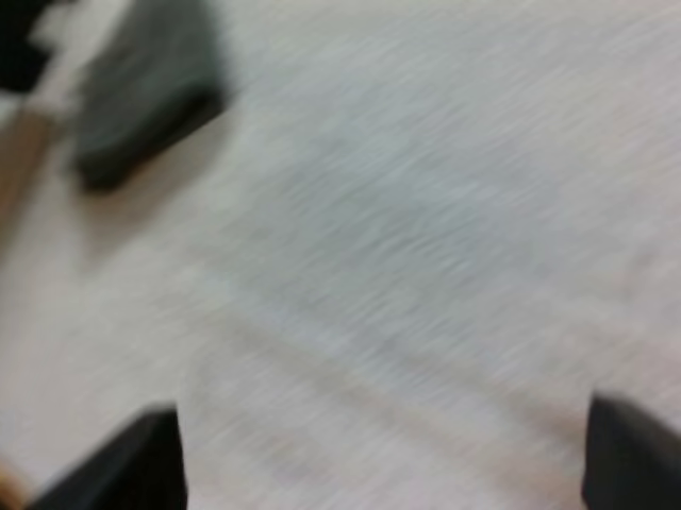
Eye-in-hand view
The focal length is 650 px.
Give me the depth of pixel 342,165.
Estimated at 39.7 cm.
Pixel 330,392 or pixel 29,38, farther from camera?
Pixel 29,38, by depth.
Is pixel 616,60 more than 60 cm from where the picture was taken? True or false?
false
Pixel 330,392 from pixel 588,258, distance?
My estimate is 14.9 cm.
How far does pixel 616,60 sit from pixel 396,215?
It comes to 13.5 cm.
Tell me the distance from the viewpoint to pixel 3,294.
54.8 cm or so.
